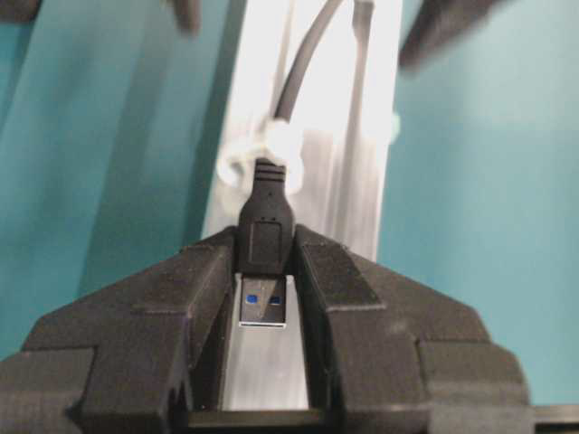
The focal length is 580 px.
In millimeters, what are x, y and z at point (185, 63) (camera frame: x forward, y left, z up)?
(236, 38, 61)

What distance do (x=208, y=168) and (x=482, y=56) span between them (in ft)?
0.42

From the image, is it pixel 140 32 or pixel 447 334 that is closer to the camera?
pixel 447 334

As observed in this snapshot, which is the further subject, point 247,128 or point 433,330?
point 247,128

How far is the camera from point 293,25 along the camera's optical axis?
22.2cm

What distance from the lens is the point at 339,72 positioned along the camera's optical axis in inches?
8.68

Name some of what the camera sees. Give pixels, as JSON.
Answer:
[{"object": "ring", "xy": [271, 149]}]

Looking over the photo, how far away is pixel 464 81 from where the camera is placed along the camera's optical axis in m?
0.24

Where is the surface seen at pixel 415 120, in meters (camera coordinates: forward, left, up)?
(0.238, -0.057, 0.038)

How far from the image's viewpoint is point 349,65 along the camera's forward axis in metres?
0.22

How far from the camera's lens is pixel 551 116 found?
9.60 inches

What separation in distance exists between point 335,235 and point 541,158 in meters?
0.10

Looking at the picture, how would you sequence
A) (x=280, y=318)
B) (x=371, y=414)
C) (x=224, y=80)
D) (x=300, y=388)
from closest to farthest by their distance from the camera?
(x=371, y=414) < (x=280, y=318) < (x=300, y=388) < (x=224, y=80)

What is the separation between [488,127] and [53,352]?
0.21m

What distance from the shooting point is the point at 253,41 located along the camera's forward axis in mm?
217

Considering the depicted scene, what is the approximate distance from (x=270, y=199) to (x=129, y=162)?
0.277ft

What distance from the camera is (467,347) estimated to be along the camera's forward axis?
0.08 m

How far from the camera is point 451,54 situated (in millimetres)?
248
